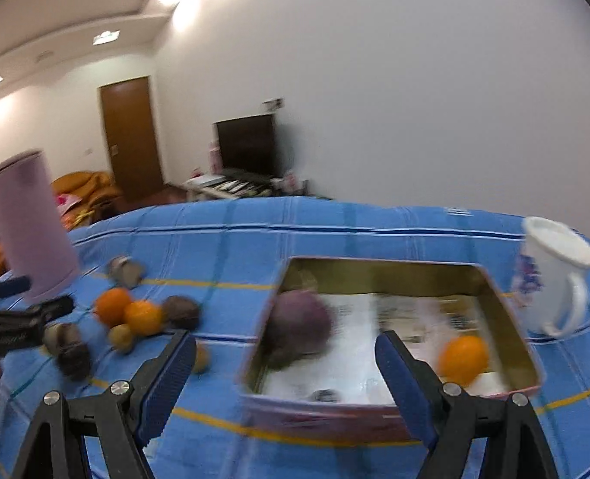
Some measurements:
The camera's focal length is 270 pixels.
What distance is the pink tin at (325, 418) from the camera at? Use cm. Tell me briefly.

Close to 11.7 centimetres.

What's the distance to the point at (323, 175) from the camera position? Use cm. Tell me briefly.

The depth is 163.2 centimetres.

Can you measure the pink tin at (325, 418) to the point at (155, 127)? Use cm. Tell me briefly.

~473.6 centimetres

